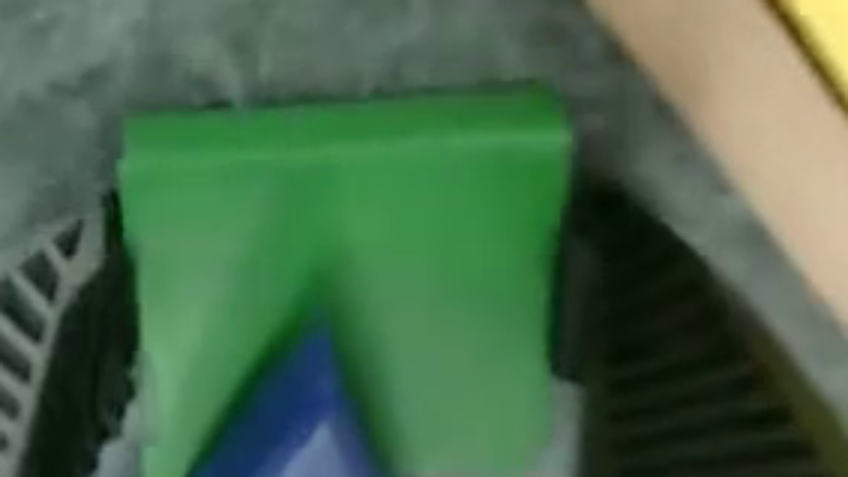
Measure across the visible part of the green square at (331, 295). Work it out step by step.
Physical size ≈ 3.4 cm
Endpoints: (139, 310), (551, 279)
Size in the image = √((551 − 139)² + (310 − 279)²) = 413 px
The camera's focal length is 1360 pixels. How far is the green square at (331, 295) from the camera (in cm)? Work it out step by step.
Distance from the camera = focal length × physical size ÷ size in the image = 1360 × 3.4 ÷ 413 = 11.2 cm
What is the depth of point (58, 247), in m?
0.111
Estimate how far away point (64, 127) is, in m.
0.112
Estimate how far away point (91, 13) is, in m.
0.108
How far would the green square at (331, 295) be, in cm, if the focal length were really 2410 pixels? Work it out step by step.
Distance from the camera = focal length × physical size ÷ size in the image = 2410 × 3.4 ÷ 413 = 19.8 cm
